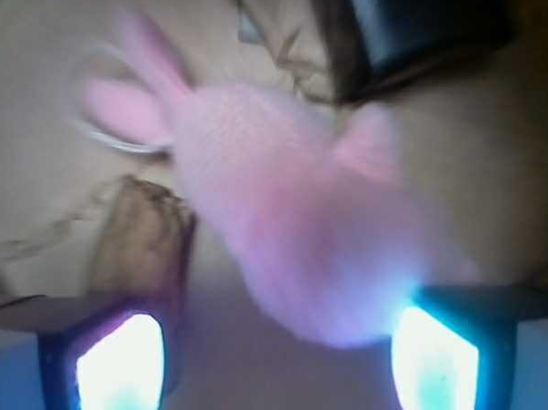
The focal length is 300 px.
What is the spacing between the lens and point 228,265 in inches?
3.41

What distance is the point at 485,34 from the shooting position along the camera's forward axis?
0.214ft

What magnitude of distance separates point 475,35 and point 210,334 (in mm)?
103

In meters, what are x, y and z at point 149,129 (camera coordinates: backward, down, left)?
(-0.084, -0.022, 0.036)

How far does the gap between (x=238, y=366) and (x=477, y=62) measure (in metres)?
0.12

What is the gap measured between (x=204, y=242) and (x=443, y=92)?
83mm

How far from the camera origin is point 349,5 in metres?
0.07

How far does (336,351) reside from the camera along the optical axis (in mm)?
88

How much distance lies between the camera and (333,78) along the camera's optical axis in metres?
0.08

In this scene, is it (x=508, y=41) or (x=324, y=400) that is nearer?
(x=508, y=41)

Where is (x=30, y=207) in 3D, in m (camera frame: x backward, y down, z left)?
(-0.085, 0.001, 0.075)

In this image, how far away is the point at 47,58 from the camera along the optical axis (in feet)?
0.28

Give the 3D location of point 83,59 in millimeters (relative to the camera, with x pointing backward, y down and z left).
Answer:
(-86, -44, 58)

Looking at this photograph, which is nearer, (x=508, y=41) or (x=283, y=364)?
(x=508, y=41)

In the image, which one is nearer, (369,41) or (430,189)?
(369,41)

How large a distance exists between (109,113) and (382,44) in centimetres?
7.5

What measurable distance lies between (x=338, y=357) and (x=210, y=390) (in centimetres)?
4.0

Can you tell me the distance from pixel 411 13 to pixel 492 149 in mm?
51

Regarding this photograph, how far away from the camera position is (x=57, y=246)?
86 mm

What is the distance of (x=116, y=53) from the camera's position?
86mm

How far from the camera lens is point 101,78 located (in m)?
0.09
